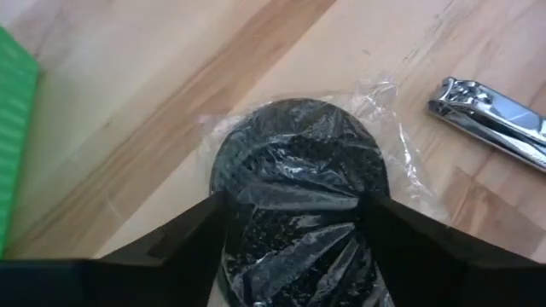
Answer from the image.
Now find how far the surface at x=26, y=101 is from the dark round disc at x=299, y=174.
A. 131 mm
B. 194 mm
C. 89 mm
A.
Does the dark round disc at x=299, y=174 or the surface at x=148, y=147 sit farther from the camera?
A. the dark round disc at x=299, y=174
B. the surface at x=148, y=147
B.
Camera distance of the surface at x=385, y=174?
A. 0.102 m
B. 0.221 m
A.
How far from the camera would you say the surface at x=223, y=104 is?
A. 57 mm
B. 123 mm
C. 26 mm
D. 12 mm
B.
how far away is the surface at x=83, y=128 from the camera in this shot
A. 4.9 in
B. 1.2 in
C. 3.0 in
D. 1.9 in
A.
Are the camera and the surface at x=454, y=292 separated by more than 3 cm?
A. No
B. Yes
B.
